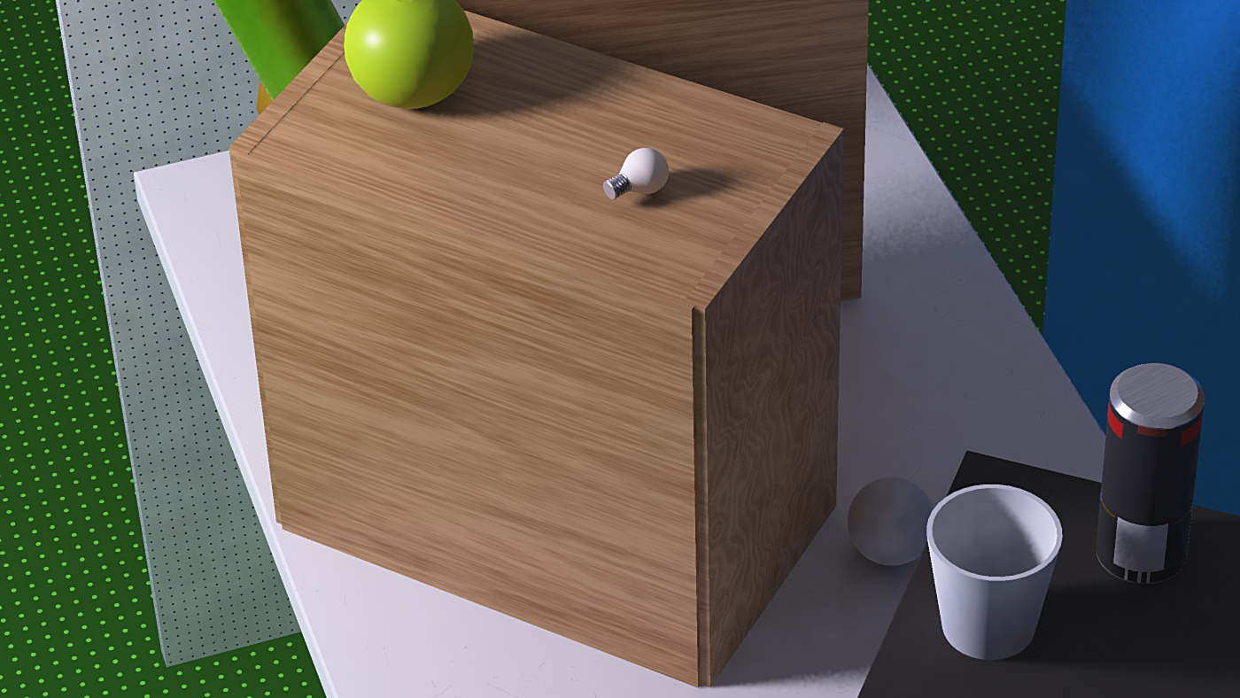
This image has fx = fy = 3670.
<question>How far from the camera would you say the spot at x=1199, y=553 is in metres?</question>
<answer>2.16 m</answer>
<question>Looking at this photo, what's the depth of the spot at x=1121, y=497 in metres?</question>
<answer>2.10 m</answer>
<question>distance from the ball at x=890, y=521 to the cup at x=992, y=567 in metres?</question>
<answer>0.20 m</answer>
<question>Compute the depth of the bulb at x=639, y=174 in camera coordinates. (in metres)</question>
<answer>2.13 m</answer>
